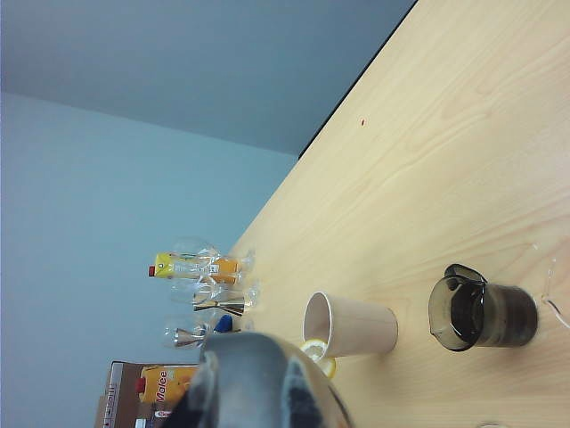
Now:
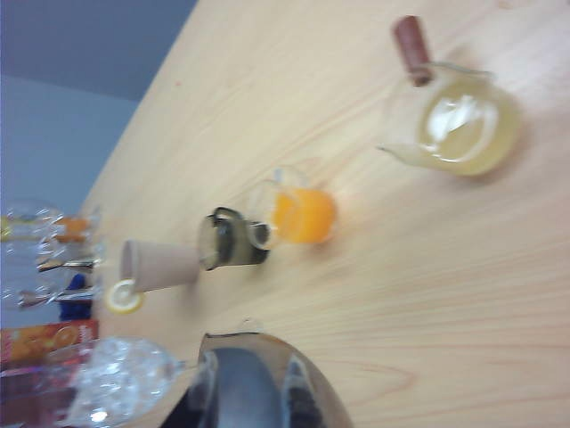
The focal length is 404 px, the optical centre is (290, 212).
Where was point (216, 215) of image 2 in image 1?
[456, 275]
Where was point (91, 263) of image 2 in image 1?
[242, 306]
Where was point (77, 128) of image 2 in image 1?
[224, 174]
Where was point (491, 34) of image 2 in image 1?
out of view
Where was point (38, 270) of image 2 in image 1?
[194, 309]
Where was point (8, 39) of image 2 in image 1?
[174, 95]
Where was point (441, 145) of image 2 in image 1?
out of view
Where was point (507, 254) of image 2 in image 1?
out of view
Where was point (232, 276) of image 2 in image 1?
[458, 356]
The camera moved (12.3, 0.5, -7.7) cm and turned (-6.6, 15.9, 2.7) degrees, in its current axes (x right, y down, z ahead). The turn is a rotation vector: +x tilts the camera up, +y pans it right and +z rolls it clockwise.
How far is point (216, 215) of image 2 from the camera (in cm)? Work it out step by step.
Same point in image 1: (456, 275)
Lens distortion: small
With the camera's turn undone = (456, 275) rotated by (6.6, -15.9, -2.7) degrees = (336, 220)
Shift in x = 336 - 216 = 120 px
Pixels from centre = 336 - 290 = 46 px
Depth = (focal length × move right - pixels from centre × move ahead) / shift = (404 × 12.3 - 46 × (-7.7)) / 120 = (4969.2 - (-354.2)) / 120 = 5323.4 / 120 = 44.4 cm
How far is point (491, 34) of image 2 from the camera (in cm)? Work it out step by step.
Same point in image 1: out of view, so can't triangulate
Depth ≈ 26.2 cm
